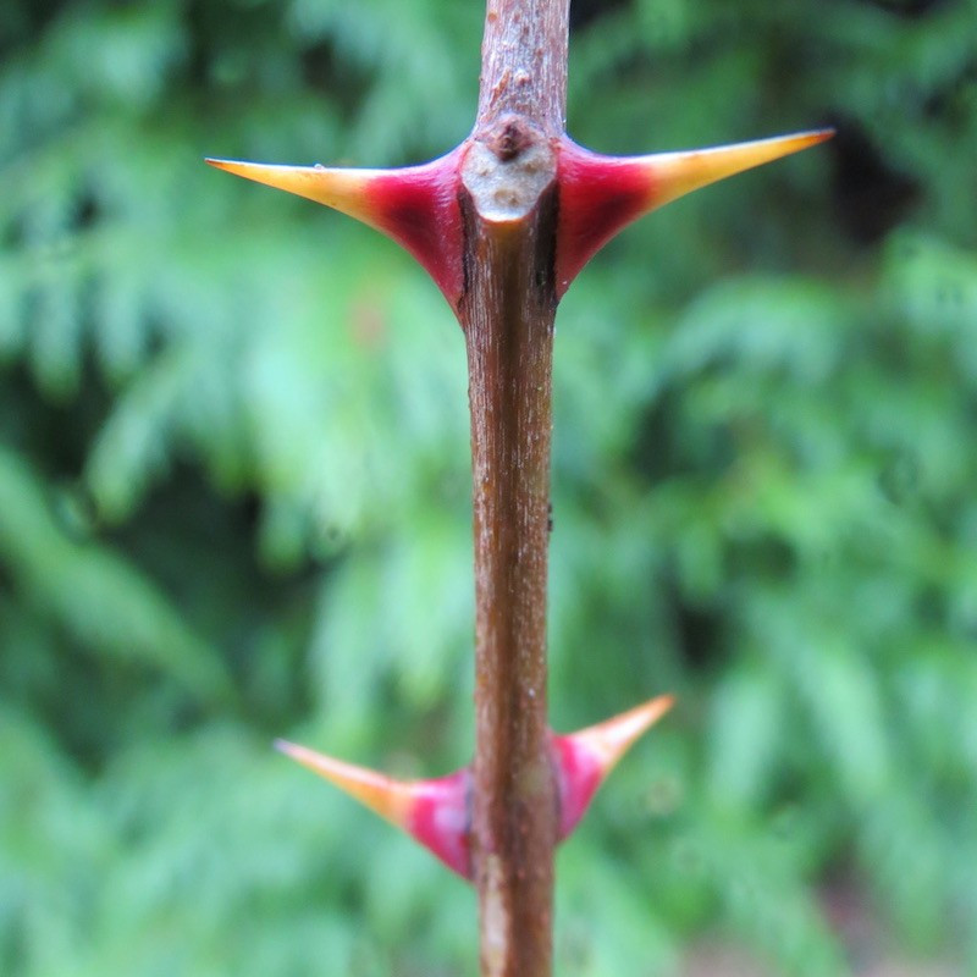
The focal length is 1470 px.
Measure the thorn seen at 644,188 for me, longest side.

13 mm

Kindly provide the distance between the sharp thorn point seen at 404,804 and the upper thorn pair seen at 579,198.

36 mm

